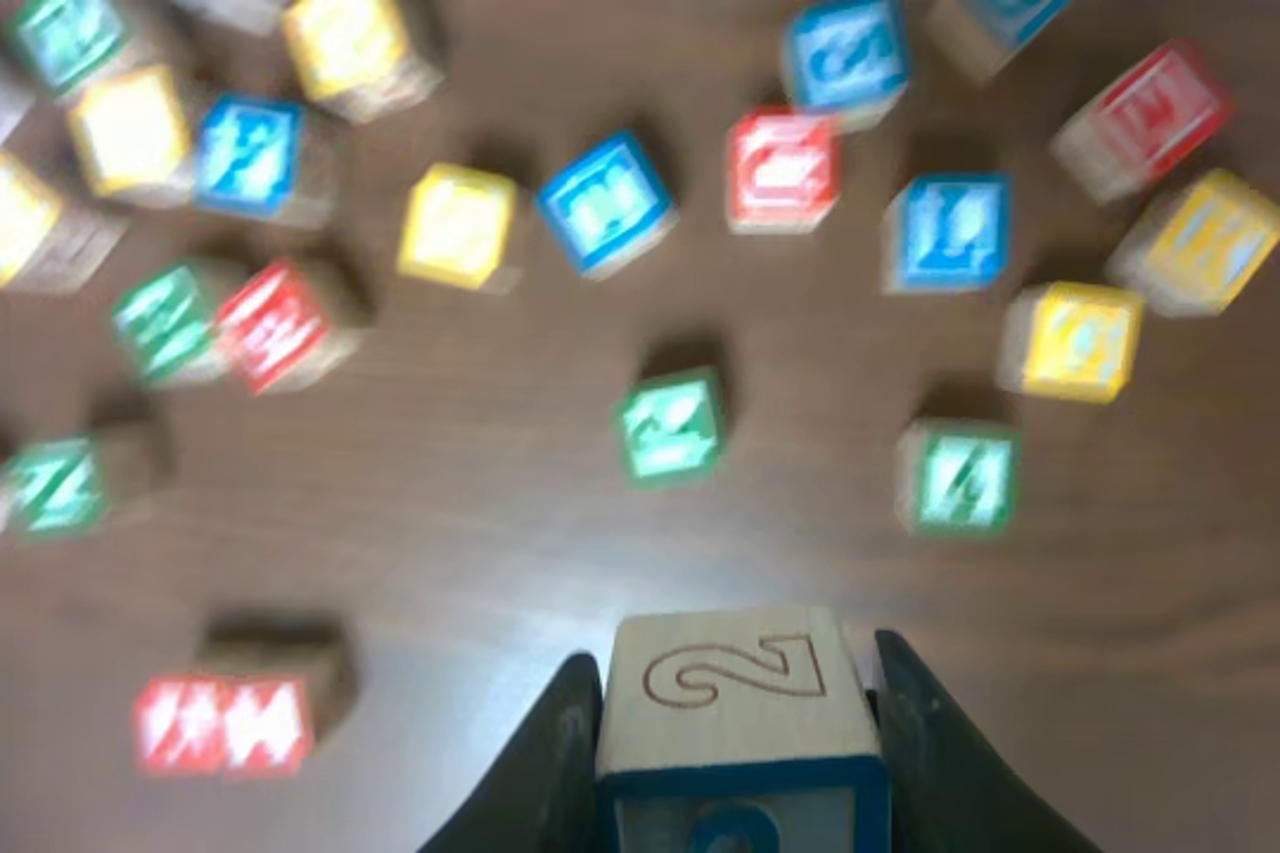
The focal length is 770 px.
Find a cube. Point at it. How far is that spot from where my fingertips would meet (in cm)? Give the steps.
Where the fingertips would meet: at (709, 705), depth ~ 9.5 cm
Cube: at (1074, 321), depth ~ 24.2 cm
Forward = object depth - fingertip depth = 24.2 - 9.5 = 14.7 cm
Right of the fingertips ~ 11.5 cm
Down from the fingertips ~ -6.7 cm
Total distance = sqrt(forward**2 + right**2 + down**2) = sqrt(14.7**2 + 11.5**2 + (-6.7)**2) = 19.8 cm
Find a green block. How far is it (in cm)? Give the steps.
Location: (674, 406)
Edges: (663, 376), (683, 479)
Apparent size = sqrt((683 - 663)**2 + (479 - 376)**2) = 105 px
True size ~ 3.4 cm
Depth = focal length * true size / apparent size = 770 * 3.4 / 105 = 24.9 cm
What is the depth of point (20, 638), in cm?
31.0
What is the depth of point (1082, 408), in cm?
27.5
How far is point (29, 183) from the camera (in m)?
0.26
